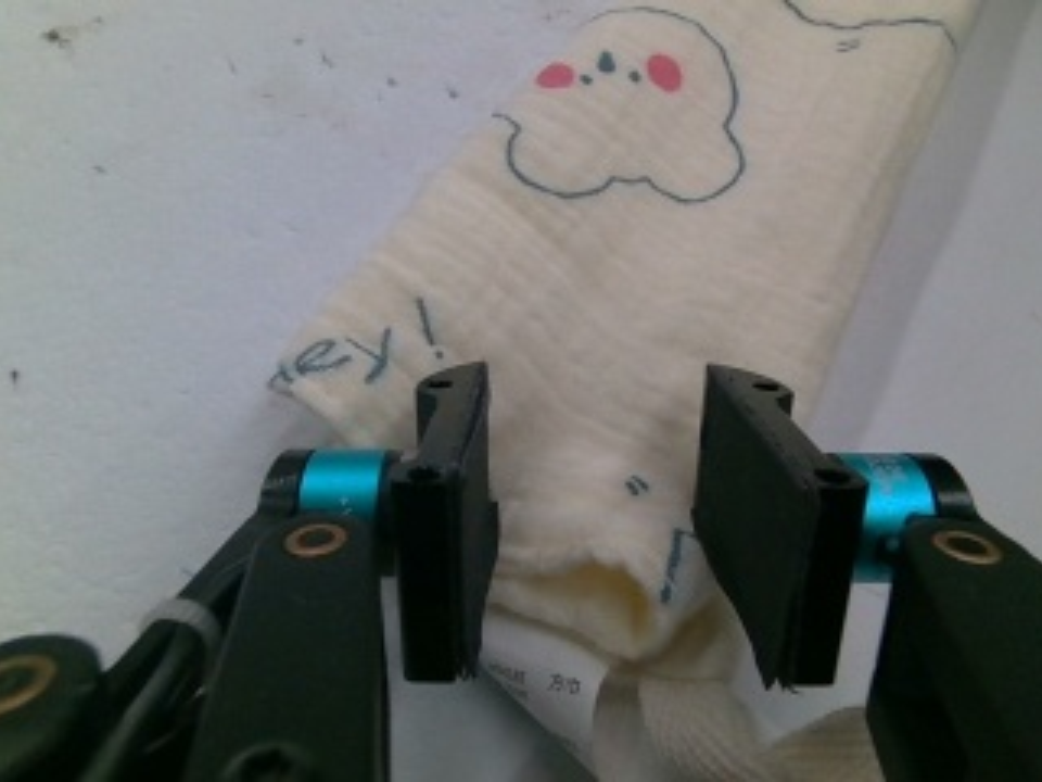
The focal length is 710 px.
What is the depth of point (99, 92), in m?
0.151
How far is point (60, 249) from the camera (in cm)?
13.0
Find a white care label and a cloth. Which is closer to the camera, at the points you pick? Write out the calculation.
White care label: pixel (548, 672), depth ~ 8.6 cm
Cloth: pixel (636, 242), depth ~ 12.4 cm
Depths: 8.6 < 12.4
Answer: white care label
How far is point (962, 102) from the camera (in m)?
0.184
